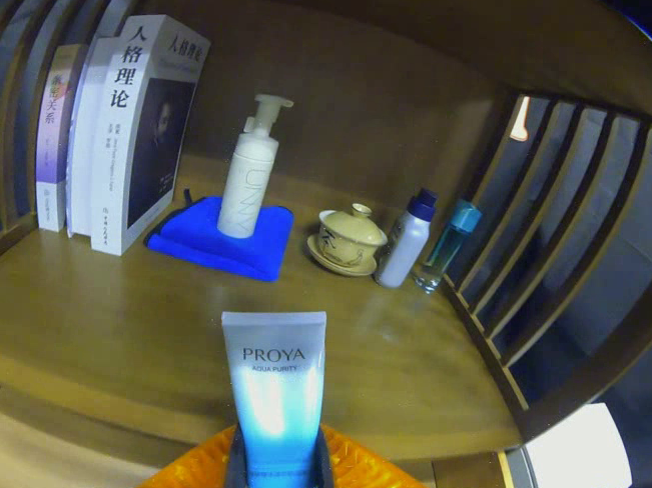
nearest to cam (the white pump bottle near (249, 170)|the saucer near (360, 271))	white pump bottle
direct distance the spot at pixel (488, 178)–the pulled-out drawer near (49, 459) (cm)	62.5
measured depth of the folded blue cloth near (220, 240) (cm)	31.5
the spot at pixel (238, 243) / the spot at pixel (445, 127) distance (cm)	32.5
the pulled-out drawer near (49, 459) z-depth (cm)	14.0
